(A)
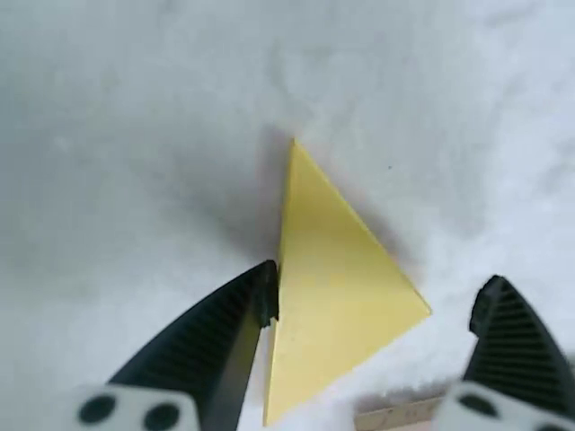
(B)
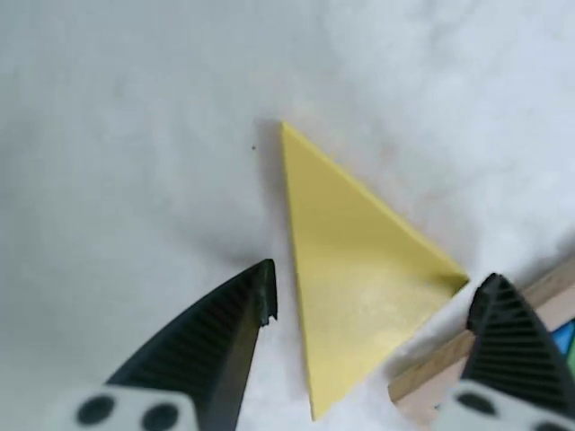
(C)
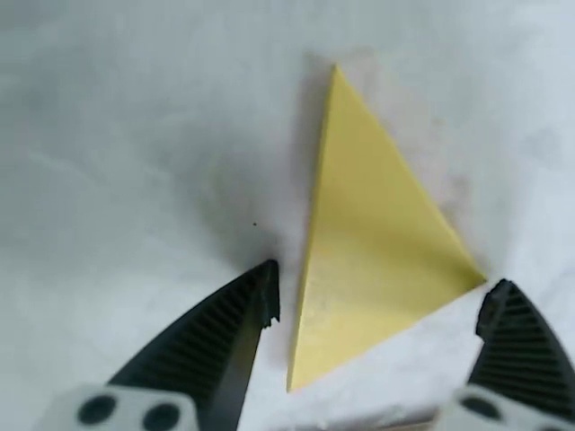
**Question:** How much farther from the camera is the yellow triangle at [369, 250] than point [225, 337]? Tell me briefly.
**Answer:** About 2.3 cm.

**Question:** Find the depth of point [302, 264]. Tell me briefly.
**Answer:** Approximately 12.1 cm.

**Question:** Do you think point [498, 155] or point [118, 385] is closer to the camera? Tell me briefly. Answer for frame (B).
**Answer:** Point [118, 385] sits closer.

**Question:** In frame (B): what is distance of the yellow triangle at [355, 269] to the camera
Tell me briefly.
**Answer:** The camera is 12.5 cm from the yellow triangle at [355, 269].

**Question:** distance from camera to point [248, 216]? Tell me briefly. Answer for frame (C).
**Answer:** 11.5 cm, roughly.

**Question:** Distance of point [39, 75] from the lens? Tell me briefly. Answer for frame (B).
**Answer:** About 10.8 cm.

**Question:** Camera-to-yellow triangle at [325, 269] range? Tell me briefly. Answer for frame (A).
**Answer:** Its depth is about 12.7 cm.

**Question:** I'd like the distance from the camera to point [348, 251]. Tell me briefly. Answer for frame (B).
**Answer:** 12.3 cm, roughly.

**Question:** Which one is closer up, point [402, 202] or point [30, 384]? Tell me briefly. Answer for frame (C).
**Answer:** Going with point [402, 202].

